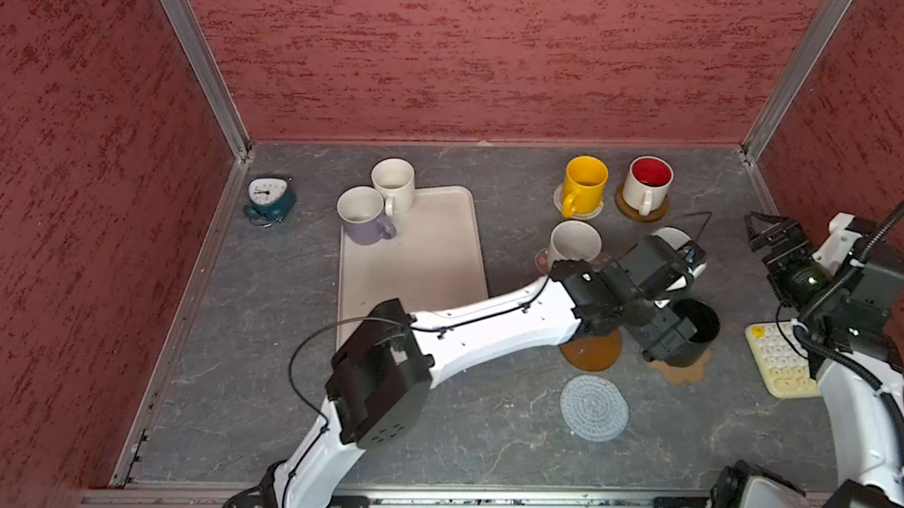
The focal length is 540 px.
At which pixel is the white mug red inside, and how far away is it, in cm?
(646, 188), 105.1 cm
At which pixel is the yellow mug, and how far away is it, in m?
(586, 177), 1.082 m
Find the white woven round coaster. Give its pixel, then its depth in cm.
(558, 193), 113.5 cm
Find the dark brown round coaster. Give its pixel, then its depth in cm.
(620, 202), 112.6 cm
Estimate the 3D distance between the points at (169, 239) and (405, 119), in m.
0.531
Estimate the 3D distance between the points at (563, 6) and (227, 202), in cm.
83.2
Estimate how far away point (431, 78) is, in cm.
112.5
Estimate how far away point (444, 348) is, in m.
0.503
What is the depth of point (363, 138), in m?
1.273
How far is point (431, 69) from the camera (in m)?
1.104
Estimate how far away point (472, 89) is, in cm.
114.4
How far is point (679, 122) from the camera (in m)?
1.211
